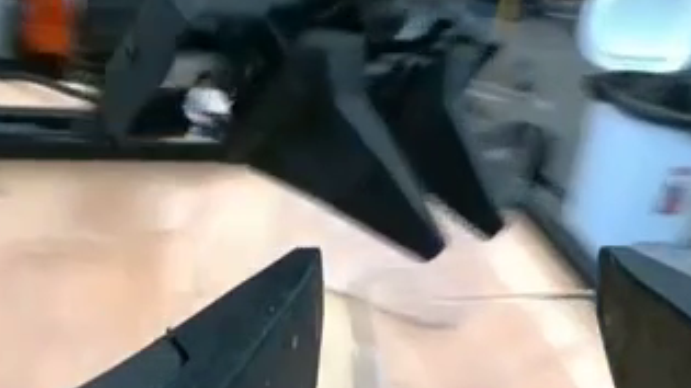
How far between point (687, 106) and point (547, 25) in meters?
2.931

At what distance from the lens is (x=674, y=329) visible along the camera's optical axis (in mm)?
81

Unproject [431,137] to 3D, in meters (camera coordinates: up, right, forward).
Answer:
(0.023, 0.034, 0.280)

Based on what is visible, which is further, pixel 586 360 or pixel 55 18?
pixel 55 18

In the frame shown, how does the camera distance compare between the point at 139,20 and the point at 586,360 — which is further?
the point at 586,360

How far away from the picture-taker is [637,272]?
9.3 centimetres

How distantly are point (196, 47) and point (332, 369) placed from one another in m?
0.298

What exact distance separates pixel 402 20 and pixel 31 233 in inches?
15.15

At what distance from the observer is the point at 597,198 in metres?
2.125

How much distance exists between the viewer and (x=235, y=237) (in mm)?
586

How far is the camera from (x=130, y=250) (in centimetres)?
54.9

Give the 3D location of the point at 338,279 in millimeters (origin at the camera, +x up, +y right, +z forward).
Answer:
(-64, -4, 546)

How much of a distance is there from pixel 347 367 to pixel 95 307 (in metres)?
0.173

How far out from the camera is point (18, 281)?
502 mm

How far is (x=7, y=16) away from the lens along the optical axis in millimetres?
2745

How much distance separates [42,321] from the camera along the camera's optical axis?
470mm

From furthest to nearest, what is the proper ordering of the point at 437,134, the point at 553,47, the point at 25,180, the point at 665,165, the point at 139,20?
the point at 553,47 → the point at 665,165 → the point at 25,180 → the point at 437,134 → the point at 139,20

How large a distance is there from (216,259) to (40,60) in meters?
2.510

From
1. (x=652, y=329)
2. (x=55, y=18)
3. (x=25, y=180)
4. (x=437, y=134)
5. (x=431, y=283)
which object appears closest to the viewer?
(x=652, y=329)

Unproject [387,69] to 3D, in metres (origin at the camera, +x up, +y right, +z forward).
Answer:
(0.051, 0.017, 0.287)

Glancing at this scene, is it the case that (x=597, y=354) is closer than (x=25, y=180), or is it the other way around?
(x=597, y=354)

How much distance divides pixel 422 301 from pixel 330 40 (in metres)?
0.331

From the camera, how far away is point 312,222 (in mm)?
621
